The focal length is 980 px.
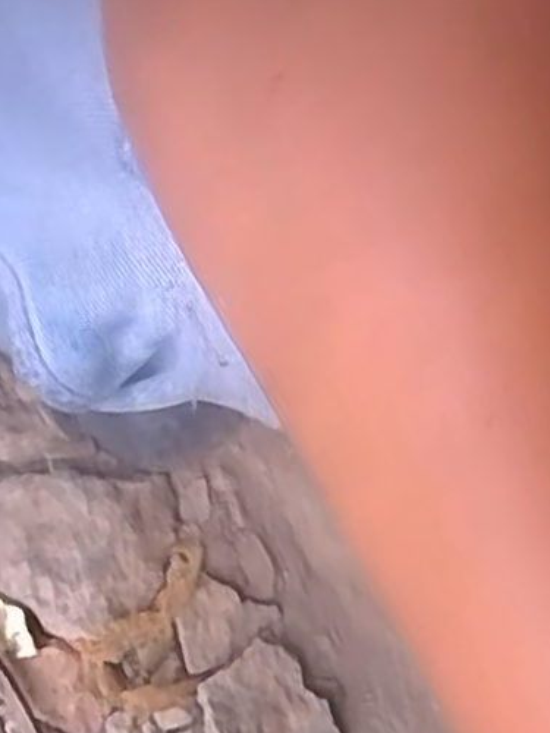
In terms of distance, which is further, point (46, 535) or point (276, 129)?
point (46, 535)

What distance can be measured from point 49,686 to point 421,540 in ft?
1.478

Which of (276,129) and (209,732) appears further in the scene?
(209,732)

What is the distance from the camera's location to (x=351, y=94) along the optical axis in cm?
15.0

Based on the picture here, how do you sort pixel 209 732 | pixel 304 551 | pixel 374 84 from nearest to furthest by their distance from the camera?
pixel 374 84, pixel 209 732, pixel 304 551

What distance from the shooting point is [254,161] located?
0.159 metres

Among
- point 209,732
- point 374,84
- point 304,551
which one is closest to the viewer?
point 374,84

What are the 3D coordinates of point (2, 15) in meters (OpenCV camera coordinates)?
(-0.067, -0.085, 0.244)

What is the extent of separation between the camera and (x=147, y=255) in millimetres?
221

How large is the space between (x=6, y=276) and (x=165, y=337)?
50 millimetres

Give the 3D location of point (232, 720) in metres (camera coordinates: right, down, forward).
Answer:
(-0.023, 0.193, 0.525)

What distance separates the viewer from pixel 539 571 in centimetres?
14.3

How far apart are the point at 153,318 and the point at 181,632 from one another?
1.209 feet

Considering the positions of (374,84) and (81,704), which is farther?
(81,704)

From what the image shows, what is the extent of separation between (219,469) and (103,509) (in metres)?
0.076

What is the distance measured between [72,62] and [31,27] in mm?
17

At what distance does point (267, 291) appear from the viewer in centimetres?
16.5

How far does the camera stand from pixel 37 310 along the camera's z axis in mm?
245

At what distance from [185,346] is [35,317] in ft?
0.136

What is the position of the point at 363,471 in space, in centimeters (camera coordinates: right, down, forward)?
(1.5, 1.8, 16.3)

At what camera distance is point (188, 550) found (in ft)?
1.881

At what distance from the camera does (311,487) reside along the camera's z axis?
0.596m

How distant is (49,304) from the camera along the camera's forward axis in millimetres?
243
